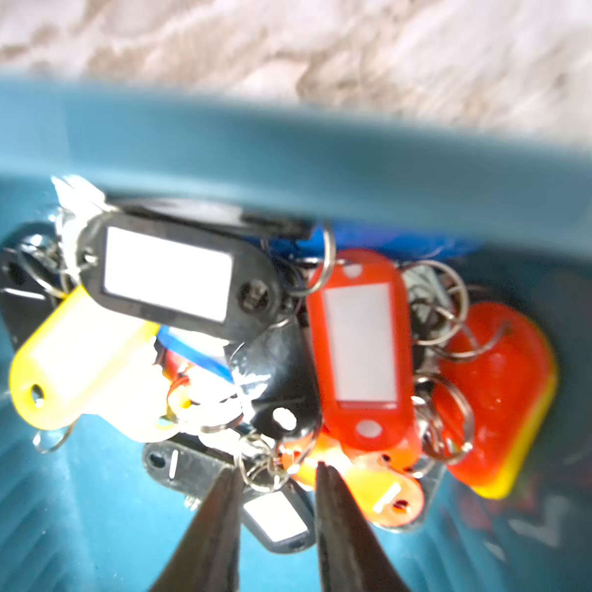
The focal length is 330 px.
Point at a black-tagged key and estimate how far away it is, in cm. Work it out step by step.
Location: (173, 274)
Edge pixels: (79, 251), (280, 301)
Span in pixels = √((280 − 79)² + (301 − 251)²) = 207 px
Physical span ≈ 4.8 cm
Distance from the camera = focal length × physical span ÷ span in pixels = 330 × 4.8 ÷ 207 = 7.7 cm
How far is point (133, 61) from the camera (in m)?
0.076
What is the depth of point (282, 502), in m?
0.107
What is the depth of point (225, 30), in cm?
7.2
